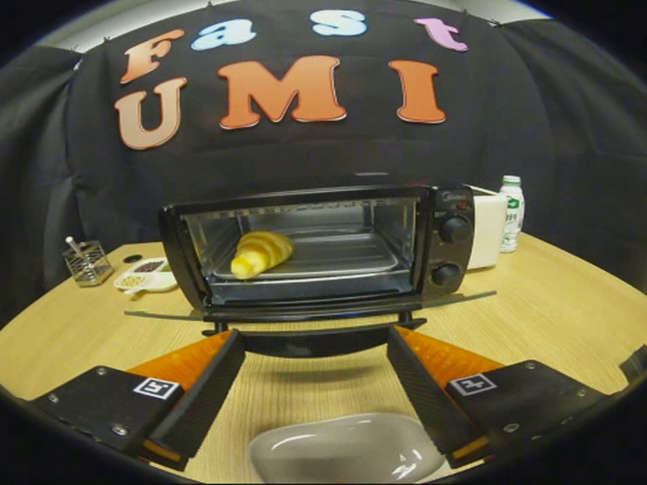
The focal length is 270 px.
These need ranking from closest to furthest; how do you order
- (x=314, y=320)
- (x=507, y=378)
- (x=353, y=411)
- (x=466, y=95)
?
(x=507, y=378) → (x=353, y=411) → (x=314, y=320) → (x=466, y=95)

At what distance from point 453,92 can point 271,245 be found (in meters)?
0.808

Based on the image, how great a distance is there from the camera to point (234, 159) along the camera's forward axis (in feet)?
2.491

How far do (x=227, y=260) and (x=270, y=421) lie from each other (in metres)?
0.264

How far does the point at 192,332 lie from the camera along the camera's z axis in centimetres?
31.6

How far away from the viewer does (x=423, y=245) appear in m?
0.297

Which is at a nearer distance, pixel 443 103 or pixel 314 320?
pixel 314 320

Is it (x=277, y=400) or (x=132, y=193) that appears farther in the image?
(x=132, y=193)

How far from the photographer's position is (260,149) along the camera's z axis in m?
0.750

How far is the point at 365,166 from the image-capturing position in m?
0.777

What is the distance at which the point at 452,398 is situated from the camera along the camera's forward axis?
7.2 centimetres

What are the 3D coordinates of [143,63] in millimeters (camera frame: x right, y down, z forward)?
(-625, -723, 580)

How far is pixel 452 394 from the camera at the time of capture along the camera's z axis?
73 millimetres

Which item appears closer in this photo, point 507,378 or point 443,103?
point 507,378

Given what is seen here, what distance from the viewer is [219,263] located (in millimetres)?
365

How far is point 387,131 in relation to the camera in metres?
0.734

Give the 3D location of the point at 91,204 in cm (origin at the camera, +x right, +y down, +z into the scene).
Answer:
(-93.8, -17.3, 79.8)

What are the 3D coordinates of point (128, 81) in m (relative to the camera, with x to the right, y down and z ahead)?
(-0.691, -0.660, 0.606)

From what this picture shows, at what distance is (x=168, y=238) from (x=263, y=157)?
554mm

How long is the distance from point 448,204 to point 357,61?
0.675m

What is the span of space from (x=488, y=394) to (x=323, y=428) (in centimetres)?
16.5

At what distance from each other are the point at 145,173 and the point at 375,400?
0.964m

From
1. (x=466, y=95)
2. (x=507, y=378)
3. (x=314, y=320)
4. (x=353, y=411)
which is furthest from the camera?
(x=466, y=95)
